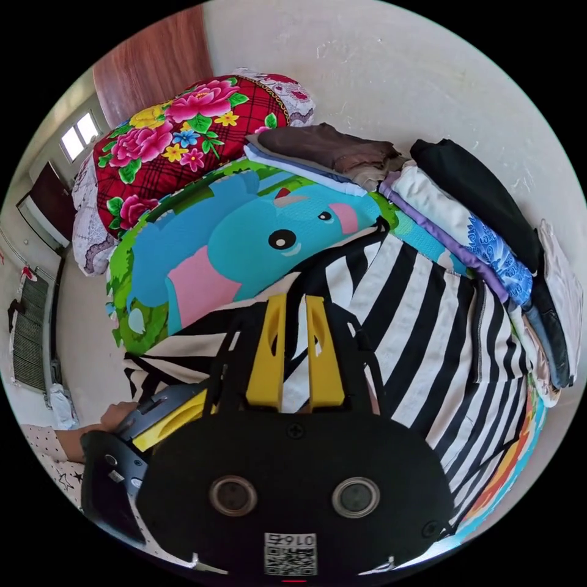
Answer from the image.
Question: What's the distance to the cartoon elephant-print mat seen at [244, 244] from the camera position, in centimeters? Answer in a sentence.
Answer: Along the camera's viewing axis, the cartoon elephant-print mat seen at [244, 244] is 30.6 cm out.

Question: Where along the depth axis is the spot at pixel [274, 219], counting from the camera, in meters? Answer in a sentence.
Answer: The spot at pixel [274, 219] lies at roughly 0.330 m from the camera.

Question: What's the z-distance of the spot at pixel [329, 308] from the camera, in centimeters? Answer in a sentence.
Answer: The estimated depth of the spot at pixel [329, 308] from the camera is 10.2 cm.

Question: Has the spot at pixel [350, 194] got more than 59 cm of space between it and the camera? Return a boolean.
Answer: False

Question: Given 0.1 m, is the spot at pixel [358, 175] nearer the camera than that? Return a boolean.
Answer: False

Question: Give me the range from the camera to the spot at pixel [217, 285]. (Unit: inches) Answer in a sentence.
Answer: The spot at pixel [217, 285] appears at a camera distance of 10.8 in.

